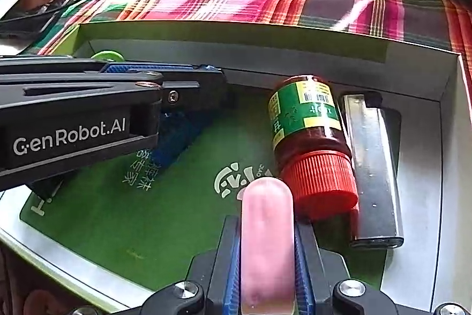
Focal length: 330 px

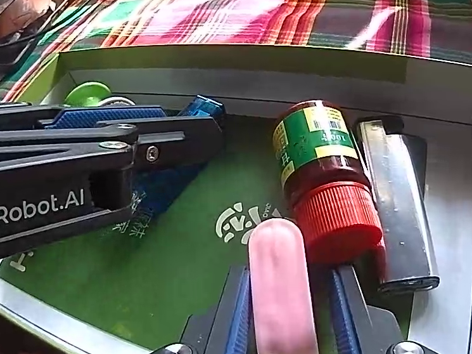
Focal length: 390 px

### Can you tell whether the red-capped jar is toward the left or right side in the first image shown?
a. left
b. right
b.

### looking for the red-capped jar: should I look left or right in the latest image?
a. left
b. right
b.

